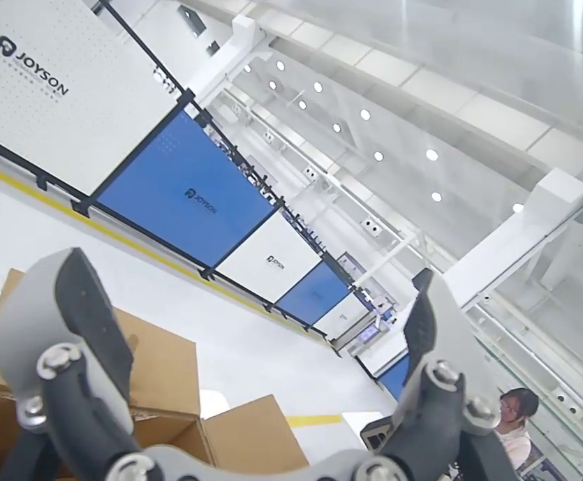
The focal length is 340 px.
Estimate the true distance between the point at column 227, row 72 and the point at column 417, row 170. Answer in meters. Tell me briefly.

Close to 4.65 m.

Estimate the true distance between the point at column 415, row 234 and the point at column 250, row 378. Answer in meters. Tell me briefly.

Close to 5.83 m.

Estimate the true distance between the point at column 430, row 412 and the point at column 419, row 57. Answer in meters. Tell me briefly.

Close to 7.23 m.

